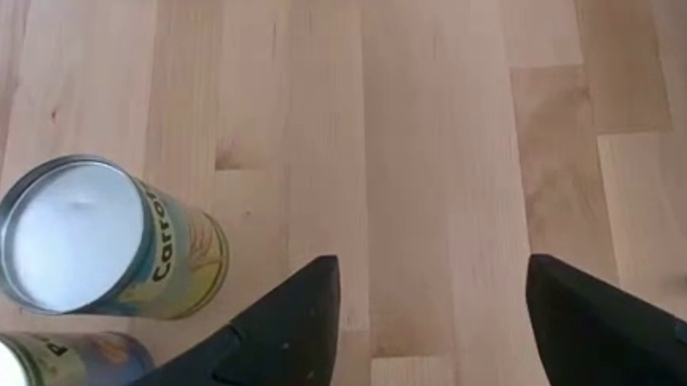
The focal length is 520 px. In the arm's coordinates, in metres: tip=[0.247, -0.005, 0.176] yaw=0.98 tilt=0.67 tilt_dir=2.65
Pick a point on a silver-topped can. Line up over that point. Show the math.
Silver-topped can: at (104, 249)
Spot straight below the gripper: (437, 326)
Gap right in the picture ~ -0.138 m
Gap up in the picture ~ 0.025 m
Picture right, in the arm's axes = (cos(yaw), sin(yaw)) = (cos(0.98), sin(0.98)) = (0.557, 0.830)
Picture up, in the arm's axes = (-sin(yaw), cos(yaw)) = (-0.830, 0.557)
Move = gap right * picture right + gap up * picture up = -0.138 * (0.557, 0.830) + 0.025 * (-0.830, 0.557) = (-0.098, -0.101) m
Target = tip + move = (0.247, -0.005) + (-0.098, -0.101) = (0.149, -0.106) m
Distance to move = sqrt((-0.098)**2 + (-0.101)**2) = 0.141 m
Lined up already (within 0.02 m)? 0.141 >= 0.02, so no
